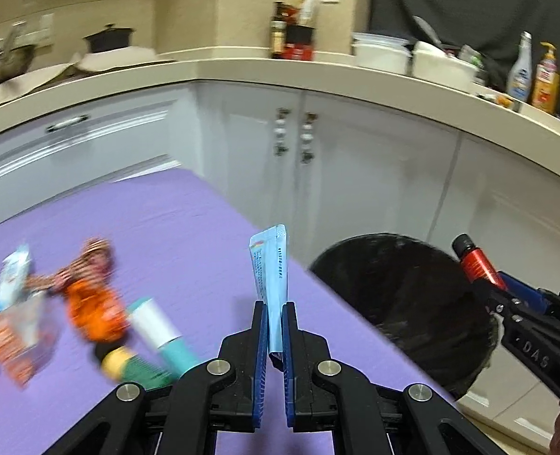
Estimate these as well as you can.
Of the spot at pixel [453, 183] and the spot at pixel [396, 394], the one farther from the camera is the spot at pixel [453, 183].
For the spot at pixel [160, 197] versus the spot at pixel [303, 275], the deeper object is the spot at pixel [160, 197].
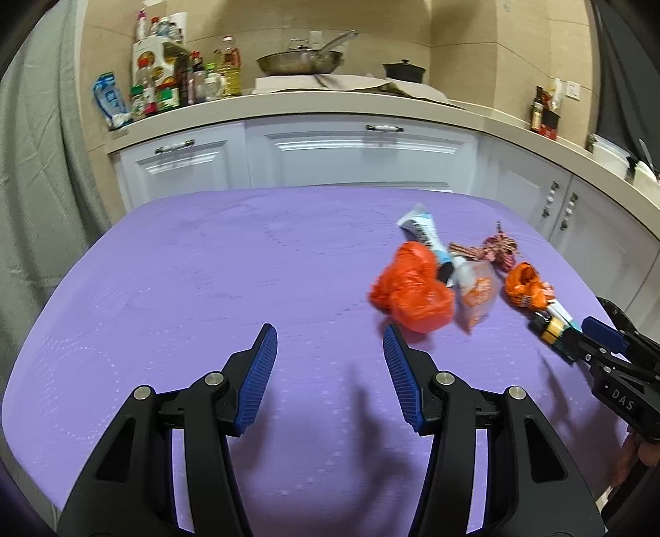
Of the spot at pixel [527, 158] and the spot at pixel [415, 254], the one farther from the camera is the spot at pixel [527, 158].
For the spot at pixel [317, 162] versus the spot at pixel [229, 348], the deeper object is the spot at pixel [317, 162].
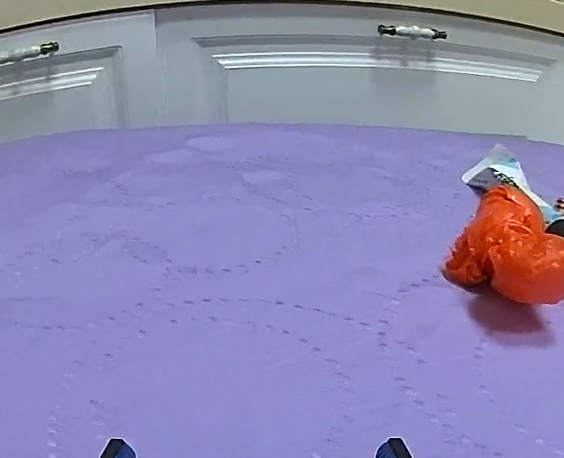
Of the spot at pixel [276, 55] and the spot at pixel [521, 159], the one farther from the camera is the spot at pixel [276, 55].
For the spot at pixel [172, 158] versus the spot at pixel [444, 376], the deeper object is the spot at pixel [172, 158].
